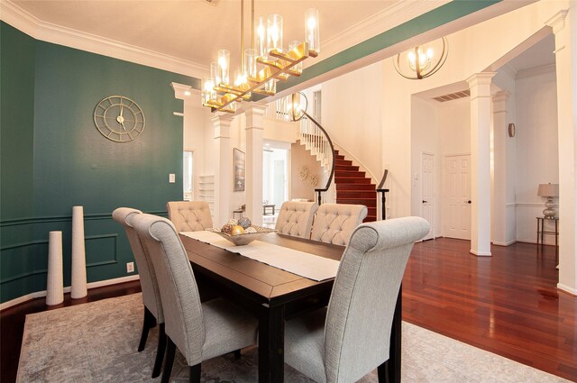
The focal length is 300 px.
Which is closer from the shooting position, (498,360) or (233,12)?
(498,360)

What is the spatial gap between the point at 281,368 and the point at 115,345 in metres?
1.61

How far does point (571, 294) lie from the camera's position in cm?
308

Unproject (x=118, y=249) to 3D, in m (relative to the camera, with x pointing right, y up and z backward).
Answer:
(-2.09, -0.71, -3.66)

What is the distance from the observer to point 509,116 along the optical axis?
20.0 ft

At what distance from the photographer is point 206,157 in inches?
309

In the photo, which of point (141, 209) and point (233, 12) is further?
point (141, 209)

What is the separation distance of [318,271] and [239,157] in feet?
19.8

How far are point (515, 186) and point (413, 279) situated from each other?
4246 mm

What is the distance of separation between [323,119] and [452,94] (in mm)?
3749

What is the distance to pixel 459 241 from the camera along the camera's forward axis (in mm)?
6234

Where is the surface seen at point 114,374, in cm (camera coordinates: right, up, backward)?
(-107, -113, -183)

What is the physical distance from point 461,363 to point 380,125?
20.3 feet

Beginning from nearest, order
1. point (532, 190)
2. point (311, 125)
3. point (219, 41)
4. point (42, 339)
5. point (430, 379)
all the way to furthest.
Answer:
point (430, 379) → point (42, 339) → point (219, 41) → point (532, 190) → point (311, 125)

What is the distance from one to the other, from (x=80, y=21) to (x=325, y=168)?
560cm

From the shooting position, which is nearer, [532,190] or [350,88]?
[532,190]

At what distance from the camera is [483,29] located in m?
4.81

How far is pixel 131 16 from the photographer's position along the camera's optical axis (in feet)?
9.94

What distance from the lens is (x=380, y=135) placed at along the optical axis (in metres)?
7.30

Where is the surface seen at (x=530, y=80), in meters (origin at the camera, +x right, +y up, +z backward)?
(4.89, 2.24, -6.01)

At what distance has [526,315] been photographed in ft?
8.60

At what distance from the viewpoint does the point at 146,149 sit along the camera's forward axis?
3.88 m

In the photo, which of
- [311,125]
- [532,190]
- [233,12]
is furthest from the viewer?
[311,125]
